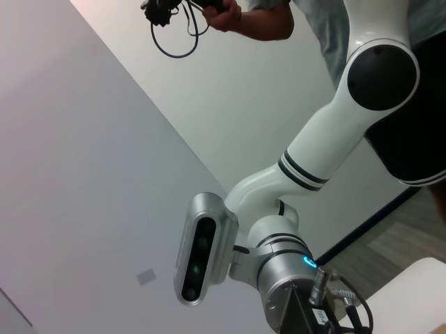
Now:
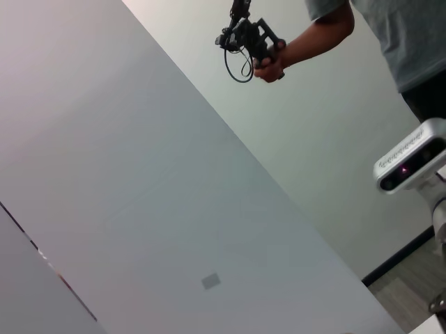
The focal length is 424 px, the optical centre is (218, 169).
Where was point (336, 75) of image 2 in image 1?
[281, 73]
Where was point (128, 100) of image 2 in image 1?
[61, 89]
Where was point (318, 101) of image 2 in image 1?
[263, 98]
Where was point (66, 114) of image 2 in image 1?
out of view
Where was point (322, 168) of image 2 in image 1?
[266, 163]
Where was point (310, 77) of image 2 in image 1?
[256, 74]
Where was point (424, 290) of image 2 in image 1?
[358, 281]
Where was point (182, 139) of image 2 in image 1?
[119, 132]
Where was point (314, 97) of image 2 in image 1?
[260, 93]
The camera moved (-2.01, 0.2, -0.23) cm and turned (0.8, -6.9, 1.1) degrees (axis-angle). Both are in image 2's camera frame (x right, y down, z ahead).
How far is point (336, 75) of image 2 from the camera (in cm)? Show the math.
Same point in image 1: (281, 73)
Lens distortion: small
With the camera's turn undone = (281, 73) rotated by (-0.8, 6.9, -1.1) degrees = (332, 75)
Disparity in x = 332 - 336 = -4 px, too small to triangulate
Depth by eye ≈ 243.1 cm
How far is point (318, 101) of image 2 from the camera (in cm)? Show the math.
Same point in image 1: (263, 98)
Lens distortion: small
With the camera's turn undone = (263, 98) rotated by (-0.8, 6.9, -1.1) degrees = (314, 101)
Disparity in x = 314 - 318 = -4 px, too small to triangulate
Depth by eye ≈ 243.2 cm
